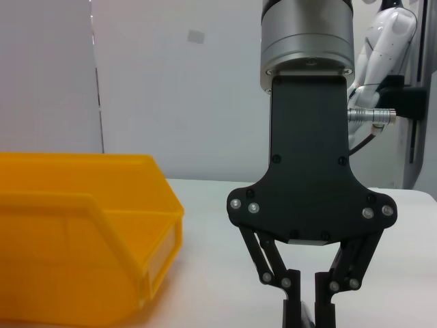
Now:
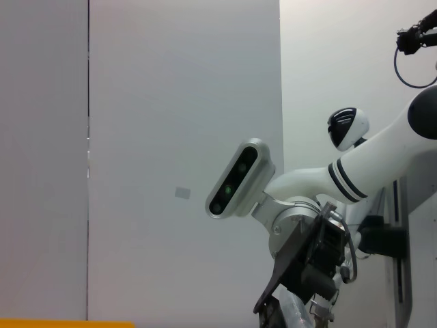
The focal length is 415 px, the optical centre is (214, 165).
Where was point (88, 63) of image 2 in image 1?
out of view
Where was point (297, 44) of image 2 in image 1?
out of view
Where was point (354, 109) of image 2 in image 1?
out of view
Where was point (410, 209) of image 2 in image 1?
[433, 68]
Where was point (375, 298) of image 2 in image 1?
[384, 159]
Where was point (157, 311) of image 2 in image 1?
[173, 160]
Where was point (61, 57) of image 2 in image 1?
out of view
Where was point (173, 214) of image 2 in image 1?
[186, 61]
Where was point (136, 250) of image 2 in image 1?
[149, 100]
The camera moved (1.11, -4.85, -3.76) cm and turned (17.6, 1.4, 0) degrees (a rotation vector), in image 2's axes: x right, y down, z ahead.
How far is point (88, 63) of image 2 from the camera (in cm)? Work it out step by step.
In image 1: out of view, so can't triangulate
Depth by eye ≈ 87.4 cm
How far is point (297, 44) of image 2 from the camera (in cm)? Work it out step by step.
In image 1: out of view, so can't triangulate
Depth by eye ≈ 246.5 cm
